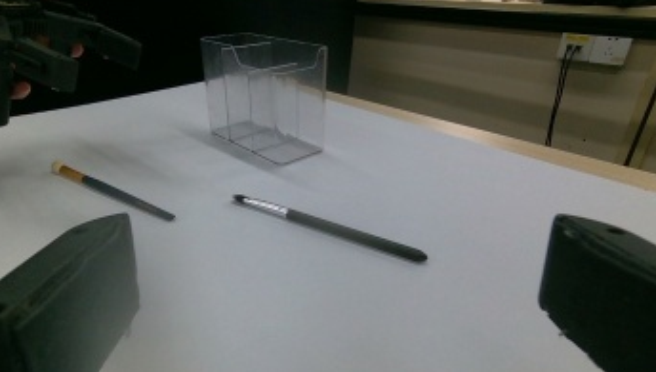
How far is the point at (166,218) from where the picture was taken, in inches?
About 11.5 inches from the camera.
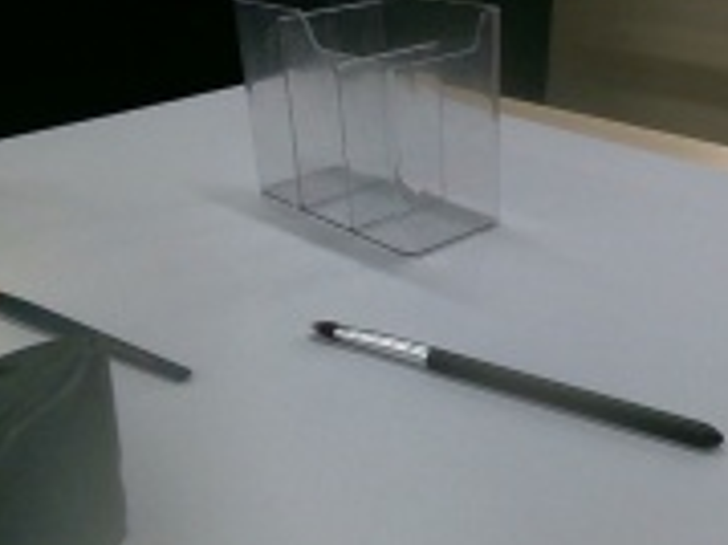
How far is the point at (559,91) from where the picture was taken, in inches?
About 68.5 inches from the camera.
